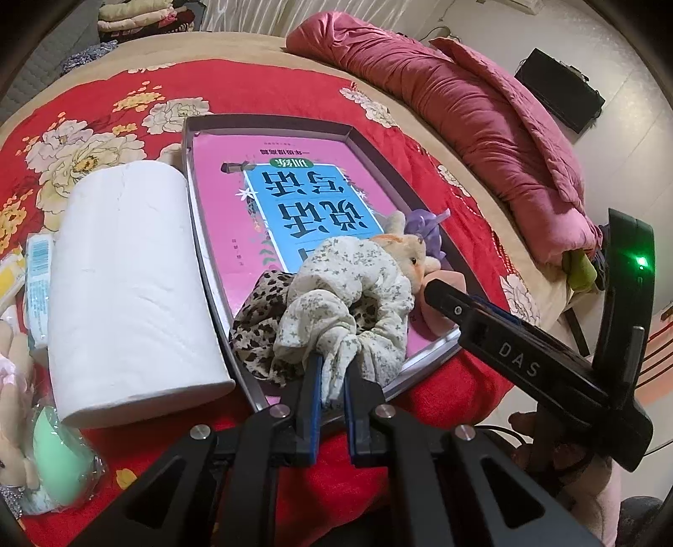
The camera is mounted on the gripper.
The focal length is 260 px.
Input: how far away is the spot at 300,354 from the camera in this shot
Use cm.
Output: Maybe 11.8 centimetres.
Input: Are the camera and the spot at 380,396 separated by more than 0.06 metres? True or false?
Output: True
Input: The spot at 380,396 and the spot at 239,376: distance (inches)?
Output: About 2.8 inches.
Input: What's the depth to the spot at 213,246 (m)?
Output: Close to 0.170 metres.
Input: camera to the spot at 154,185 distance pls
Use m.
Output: The depth is 0.100 metres.
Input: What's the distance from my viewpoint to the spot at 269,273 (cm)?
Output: The camera is 15.3 centimetres from the spot at 269,273.
